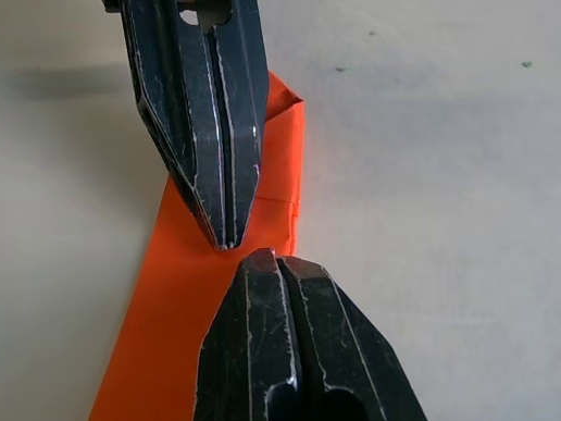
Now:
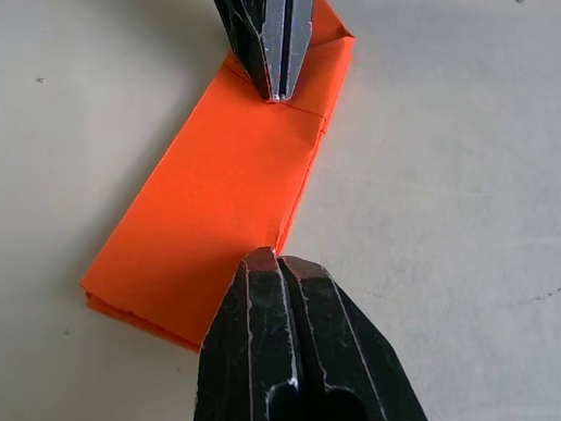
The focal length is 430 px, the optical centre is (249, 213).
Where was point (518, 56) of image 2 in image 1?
[512, 183]
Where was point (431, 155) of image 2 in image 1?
[412, 327]
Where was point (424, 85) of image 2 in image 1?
[403, 235]
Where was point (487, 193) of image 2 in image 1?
[483, 372]
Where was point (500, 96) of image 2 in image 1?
[494, 238]
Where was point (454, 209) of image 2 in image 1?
[443, 400]
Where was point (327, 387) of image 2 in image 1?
on the gripper
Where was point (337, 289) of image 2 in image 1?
on the gripper
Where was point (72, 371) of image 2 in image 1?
out of view
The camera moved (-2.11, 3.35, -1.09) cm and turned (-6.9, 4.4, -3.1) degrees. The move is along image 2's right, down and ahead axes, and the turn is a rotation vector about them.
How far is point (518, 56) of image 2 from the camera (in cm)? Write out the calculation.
In image 1: (512, 183)
Lens distortion: small
With the camera's turn undone = (512, 183) rotated by (6.9, -4.4, 3.1) degrees = (474, 146)
Shift in y = 146 − 56 = 90 px
Pixels from centre = 146 − 213 = -67 px
Depth = (focal length × move down − pixels from centre × move ahead) ÷ shift = (430 × 3.35 − (-67) × (-1.09)) ÷ 90 = (1440.5 − 73.03) ÷ 90 = 1367.47 ÷ 90 = 15.2 cm
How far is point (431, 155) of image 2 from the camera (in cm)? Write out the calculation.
In image 1: (412, 327)
Lens distortion: small
With the camera's turn undone = (412, 327) rotated by (6.9, -4.4, 3.1) degrees = (367, 278)
Shift in y = 278 − 155 = 123 px
Pixels from centre = 278 − 213 = 65 px
Depth = (focal length × move down − pixels from centre × move ahead) ÷ shift = (430 × 3.35 − 65 × (-1.09)) ÷ 123 = (1440.5 − (-70.85)) ÷ 123 = 1511.35 ÷ 123 = 12.3 cm
